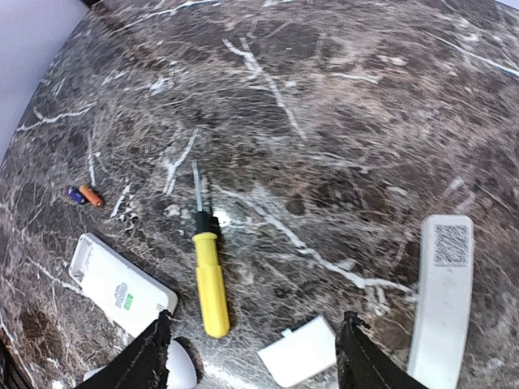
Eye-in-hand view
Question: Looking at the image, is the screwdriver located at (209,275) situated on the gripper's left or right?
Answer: left

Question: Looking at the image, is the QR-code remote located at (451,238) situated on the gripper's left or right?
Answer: right

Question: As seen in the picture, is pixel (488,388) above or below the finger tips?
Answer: below

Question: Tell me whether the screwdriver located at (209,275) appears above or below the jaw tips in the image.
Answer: above

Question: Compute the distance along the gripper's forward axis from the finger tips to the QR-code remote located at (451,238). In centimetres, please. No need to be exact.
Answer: about 6 cm

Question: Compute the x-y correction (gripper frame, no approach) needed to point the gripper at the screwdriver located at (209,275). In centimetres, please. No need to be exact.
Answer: left by 3 cm, down by 5 cm

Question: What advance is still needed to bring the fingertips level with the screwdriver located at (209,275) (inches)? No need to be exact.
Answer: about 4 in

